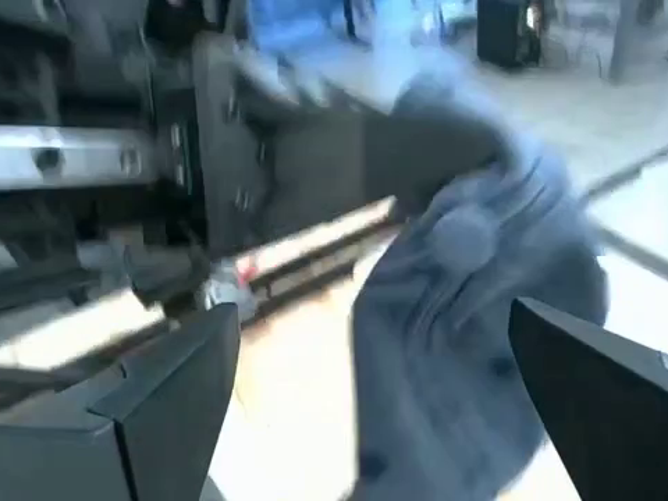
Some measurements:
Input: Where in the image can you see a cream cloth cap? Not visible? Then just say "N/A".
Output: N/A
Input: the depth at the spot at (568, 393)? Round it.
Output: approximately 9 cm
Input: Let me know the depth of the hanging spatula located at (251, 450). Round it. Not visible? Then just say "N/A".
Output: N/A
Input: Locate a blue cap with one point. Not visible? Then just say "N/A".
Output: (469, 306)
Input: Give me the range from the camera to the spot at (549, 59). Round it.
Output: approximately 326 cm
